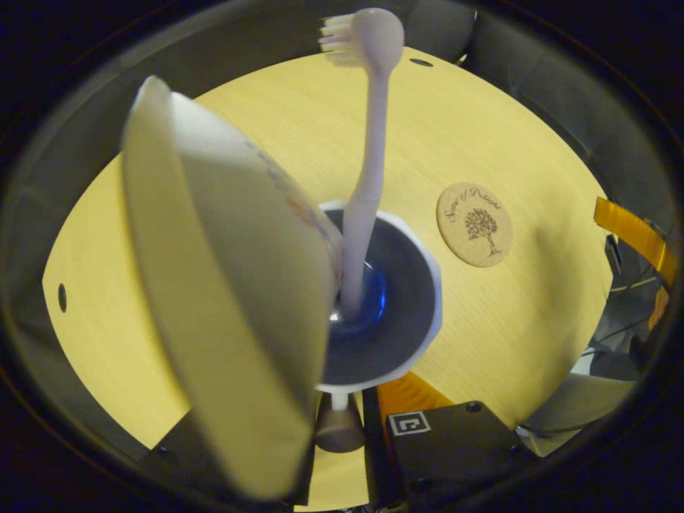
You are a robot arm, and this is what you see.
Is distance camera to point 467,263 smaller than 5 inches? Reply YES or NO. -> NO
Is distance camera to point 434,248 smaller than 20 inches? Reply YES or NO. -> YES
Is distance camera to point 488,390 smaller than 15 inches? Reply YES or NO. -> YES
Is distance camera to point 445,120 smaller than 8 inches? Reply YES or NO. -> NO
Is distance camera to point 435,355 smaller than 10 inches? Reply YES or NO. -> YES
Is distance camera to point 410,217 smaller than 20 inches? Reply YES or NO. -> YES
